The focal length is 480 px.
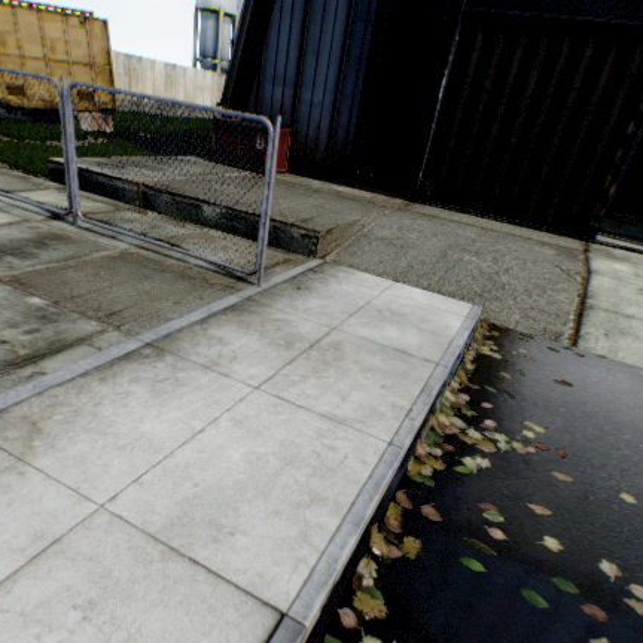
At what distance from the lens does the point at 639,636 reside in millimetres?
2897

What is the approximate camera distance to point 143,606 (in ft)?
7.57

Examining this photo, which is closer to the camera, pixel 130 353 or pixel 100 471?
pixel 100 471

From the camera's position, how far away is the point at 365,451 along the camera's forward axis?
383cm

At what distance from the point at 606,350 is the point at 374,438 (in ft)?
16.9

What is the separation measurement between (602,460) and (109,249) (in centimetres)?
710

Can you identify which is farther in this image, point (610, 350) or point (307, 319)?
point (610, 350)

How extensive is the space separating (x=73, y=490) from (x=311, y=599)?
5.49 ft

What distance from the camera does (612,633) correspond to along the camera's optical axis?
2883mm

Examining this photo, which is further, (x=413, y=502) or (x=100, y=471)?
(x=413, y=502)

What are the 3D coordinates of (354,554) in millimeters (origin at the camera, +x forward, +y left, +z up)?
(3095, -224, -1587)

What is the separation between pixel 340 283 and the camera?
7.74m

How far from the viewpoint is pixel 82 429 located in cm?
349

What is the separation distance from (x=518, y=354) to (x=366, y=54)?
10.2 meters

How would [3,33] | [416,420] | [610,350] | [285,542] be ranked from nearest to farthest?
[285,542] < [416,420] < [610,350] < [3,33]

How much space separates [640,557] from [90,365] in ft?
15.9

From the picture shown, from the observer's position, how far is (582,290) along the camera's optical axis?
8.59 meters

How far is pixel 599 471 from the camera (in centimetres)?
450

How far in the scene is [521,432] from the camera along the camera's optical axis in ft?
16.0

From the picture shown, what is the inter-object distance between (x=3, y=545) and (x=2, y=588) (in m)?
0.29

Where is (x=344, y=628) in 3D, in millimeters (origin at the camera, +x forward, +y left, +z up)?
(2592, -132, -1781)

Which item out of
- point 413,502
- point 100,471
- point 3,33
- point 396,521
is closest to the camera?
point 100,471

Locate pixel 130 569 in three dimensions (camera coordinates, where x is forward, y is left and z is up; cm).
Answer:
(249, 107, -139)
